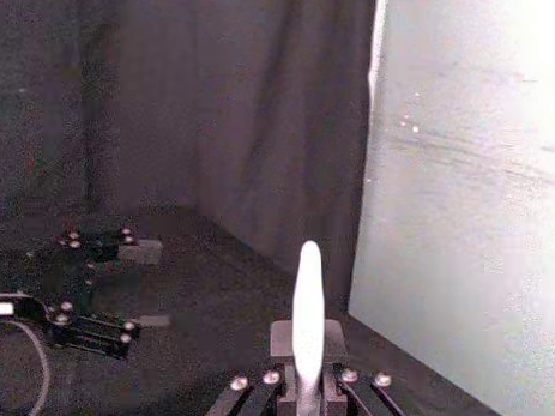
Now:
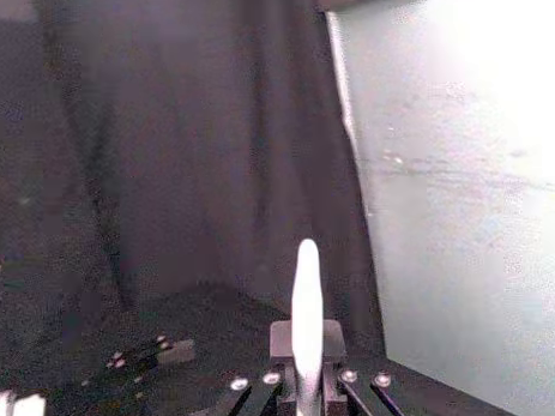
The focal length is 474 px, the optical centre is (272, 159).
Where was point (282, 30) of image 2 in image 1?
out of view
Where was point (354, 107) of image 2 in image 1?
[382, 63]
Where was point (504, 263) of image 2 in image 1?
[498, 259]
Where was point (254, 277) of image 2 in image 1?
[233, 215]
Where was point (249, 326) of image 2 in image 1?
[220, 258]
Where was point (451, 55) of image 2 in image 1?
[506, 27]
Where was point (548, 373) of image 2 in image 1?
[511, 380]
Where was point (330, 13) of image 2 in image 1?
out of view
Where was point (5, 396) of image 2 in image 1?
out of view
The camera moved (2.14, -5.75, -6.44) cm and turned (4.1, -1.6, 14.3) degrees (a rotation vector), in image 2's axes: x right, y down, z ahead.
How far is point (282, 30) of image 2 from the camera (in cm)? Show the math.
Same point in image 1: out of view, so can't triangulate
Depth ≈ 89.3 cm
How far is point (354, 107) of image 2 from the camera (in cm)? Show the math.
Same point in image 1: (382, 63)
Lens distortion: small
Corrected for the turn = (382, 63) rotated by (-4.1, 1.6, -14.3) degrees = (371, 72)
Disparity in y = 72 - 107 = -35 px
Pixels from centre = 72 - 159 = -87 px
Depth = (focal length · move down - pixels from centre · move ahead) / disparity = (474 · (-5.75) - (-87) · (-6.44)) / (-35) = (-2725.5 - 560.28) / (-35) = -3285.78 / (-35) = 93.9 cm
